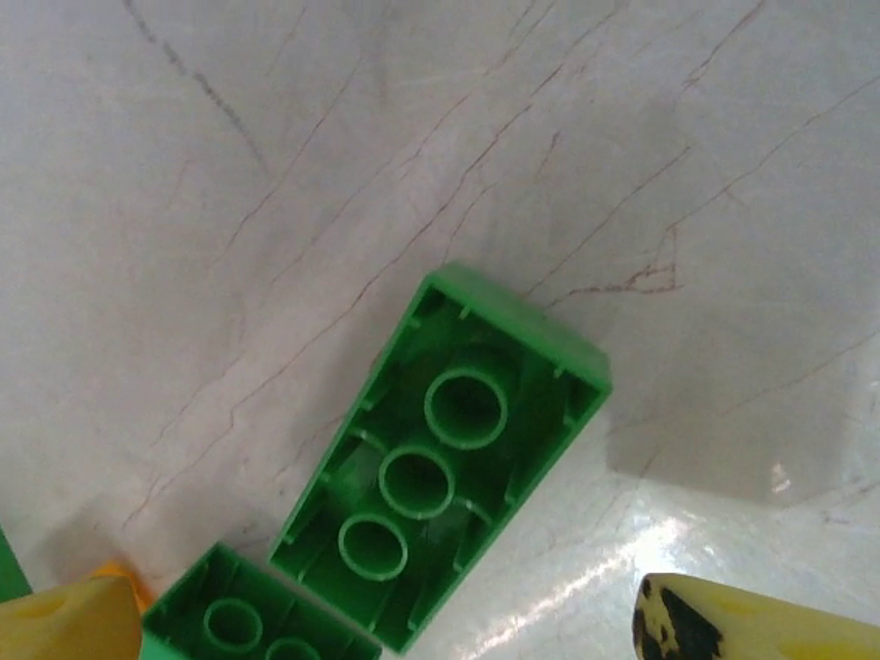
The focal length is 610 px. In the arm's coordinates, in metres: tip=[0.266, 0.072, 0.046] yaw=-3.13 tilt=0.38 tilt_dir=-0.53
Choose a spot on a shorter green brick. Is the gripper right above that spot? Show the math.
Shorter green brick: at (258, 654)
Where the gripper would land: (415, 548)
Gap right in the picture ≈ -0.037 m
Gap up in the picture ≈ -0.037 m
Picture right, in the arm's axes = (cos(yaw), sin(yaw)) = (cos(-3.13), sin(-3.13)) = (-1.000, -0.012)
Picture up, in the arm's axes = (-sin(yaw), cos(yaw)) = (0.012, -1.000)
Move = gap right × picture right + gap up × picture up = -0.037 × (-1.000, -0.012) + (-0.037) × (0.012, -1.000) = (0.037, 0.037) m
Target = tip + move = (0.266, 0.072) + (0.037, 0.037) = (0.303, 0.109) m
Length of the move = √(0.037² + 0.037²) = 0.052 m
Lined up (within 0.02 m)? 0.052 ≥ 0.02, so no
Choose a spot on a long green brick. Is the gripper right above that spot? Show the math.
Long green brick: at (445, 453)
Where the gripper would land: (415, 548)
Gap right in the picture ≈ 0.005 m
Gap up in the picture ≈ 0.020 m
Picture right, in the arm's axes = (cos(yaw), sin(yaw)) = (cos(-3.13), sin(-3.13)) = (-1.000, -0.012)
Picture up, in the arm's axes = (-sin(yaw), cos(yaw)) = (0.012, -1.000)
Move = gap right × picture right + gap up × picture up = 0.005 × (-1.000, -0.012) + 0.020 × (0.012, -1.000) = (-0.005, -0.020) m
Target = tip + move = (0.266, 0.072) + (-0.005, -0.020) = (0.261, 0.052) m
Length of the move = √((-0.005)² + (-0.020)²) = 0.021 m
Lined up (within 0.02 m)? 0.021 ≥ 0.02, so no
